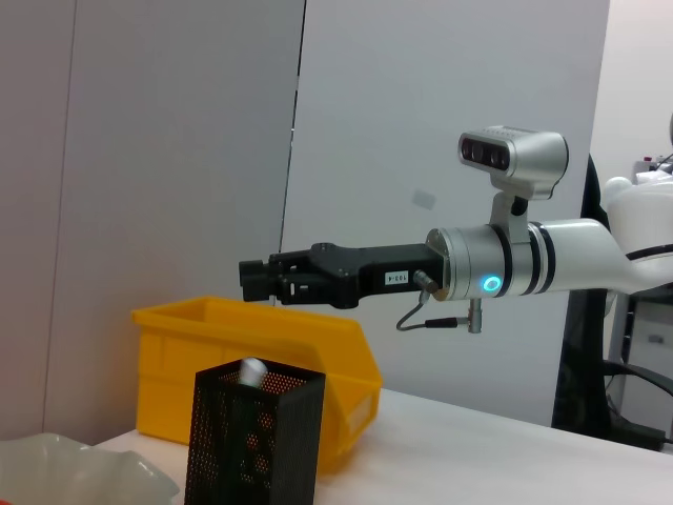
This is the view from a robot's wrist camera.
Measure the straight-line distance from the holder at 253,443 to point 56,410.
Close to 9.5 inches.

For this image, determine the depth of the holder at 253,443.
The depth is 17.3 inches.

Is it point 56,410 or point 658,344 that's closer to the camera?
Point 56,410, I think.

